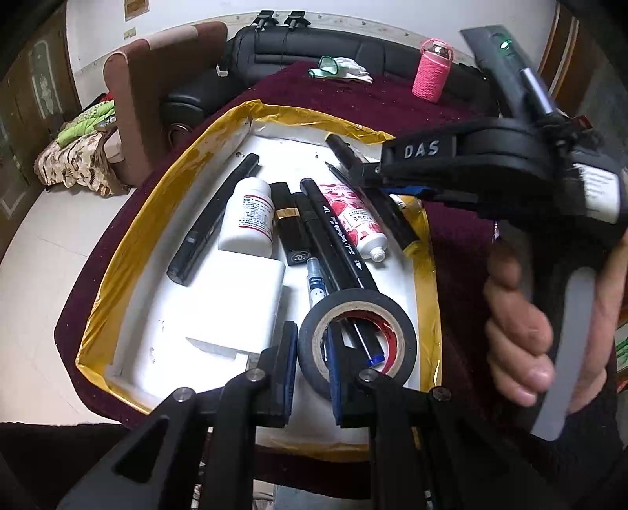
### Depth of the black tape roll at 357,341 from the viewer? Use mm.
131 millimeters.

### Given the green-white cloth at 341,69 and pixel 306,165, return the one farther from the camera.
The green-white cloth at 341,69.

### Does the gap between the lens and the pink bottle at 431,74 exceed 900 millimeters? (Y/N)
N.

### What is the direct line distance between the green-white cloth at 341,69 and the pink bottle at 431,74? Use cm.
23.1 centimeters.

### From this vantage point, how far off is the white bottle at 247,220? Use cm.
14.3 centimeters.

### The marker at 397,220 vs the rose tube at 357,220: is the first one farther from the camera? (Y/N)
N.

